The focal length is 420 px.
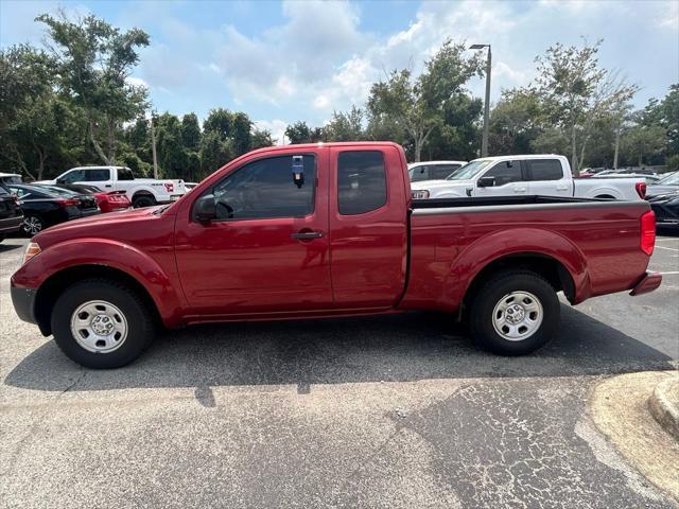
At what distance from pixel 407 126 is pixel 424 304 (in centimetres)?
2471

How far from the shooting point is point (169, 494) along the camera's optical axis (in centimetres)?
224

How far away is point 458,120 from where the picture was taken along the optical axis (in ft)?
146

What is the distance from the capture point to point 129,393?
324 centimetres

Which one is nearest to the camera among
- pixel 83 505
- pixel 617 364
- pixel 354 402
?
pixel 83 505

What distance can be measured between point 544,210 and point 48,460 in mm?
4027

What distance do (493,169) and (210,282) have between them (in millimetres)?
8133

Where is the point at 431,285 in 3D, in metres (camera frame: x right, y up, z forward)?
(0.80, -0.27, 3.64)

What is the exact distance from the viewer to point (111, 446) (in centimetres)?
263

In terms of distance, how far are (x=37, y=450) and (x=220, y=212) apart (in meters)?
2.01

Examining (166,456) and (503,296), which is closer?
(166,456)

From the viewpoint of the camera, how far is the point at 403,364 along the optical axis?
144 inches

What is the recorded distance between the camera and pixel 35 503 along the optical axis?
219 cm

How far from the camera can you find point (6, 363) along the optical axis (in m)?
3.79

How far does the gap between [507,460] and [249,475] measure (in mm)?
1512

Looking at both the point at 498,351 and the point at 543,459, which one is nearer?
the point at 543,459

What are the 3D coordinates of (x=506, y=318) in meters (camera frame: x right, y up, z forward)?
(1.50, -0.58, 3.73)

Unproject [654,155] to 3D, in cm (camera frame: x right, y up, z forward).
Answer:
(4400, 1388, 5816)

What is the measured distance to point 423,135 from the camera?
104ft

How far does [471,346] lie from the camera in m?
4.00

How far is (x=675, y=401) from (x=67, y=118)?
3488 centimetres

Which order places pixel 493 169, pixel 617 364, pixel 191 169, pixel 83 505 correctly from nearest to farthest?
1. pixel 83 505
2. pixel 617 364
3. pixel 493 169
4. pixel 191 169

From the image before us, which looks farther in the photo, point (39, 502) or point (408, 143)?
point (408, 143)
